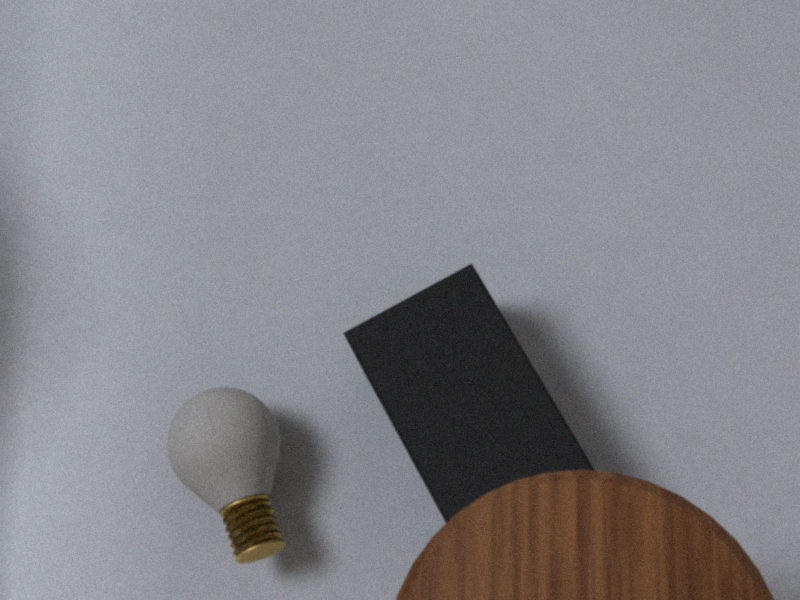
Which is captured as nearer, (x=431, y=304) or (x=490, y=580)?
(x=490, y=580)

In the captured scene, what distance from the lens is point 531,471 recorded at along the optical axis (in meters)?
0.296

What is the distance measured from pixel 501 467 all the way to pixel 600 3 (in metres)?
0.134

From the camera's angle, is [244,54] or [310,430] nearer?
[310,430]

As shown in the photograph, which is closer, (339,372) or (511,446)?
(511,446)

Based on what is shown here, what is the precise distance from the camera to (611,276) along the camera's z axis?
338mm

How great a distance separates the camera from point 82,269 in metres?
0.357

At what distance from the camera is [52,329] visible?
1.155 ft

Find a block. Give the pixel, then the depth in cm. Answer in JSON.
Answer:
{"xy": [462, 392], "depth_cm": 30.4}

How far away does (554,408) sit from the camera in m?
0.300

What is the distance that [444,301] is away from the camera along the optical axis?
31.1 cm

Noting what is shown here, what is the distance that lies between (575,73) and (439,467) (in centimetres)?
11.6

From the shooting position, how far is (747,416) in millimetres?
323

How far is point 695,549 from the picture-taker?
0.212m

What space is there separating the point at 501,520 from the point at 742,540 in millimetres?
116

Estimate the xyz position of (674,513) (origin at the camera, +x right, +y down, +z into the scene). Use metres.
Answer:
(0.042, 0.033, 0.214)

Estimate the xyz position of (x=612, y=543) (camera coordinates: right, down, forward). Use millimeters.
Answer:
(32, 37, 213)

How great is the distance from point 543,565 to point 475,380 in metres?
0.094
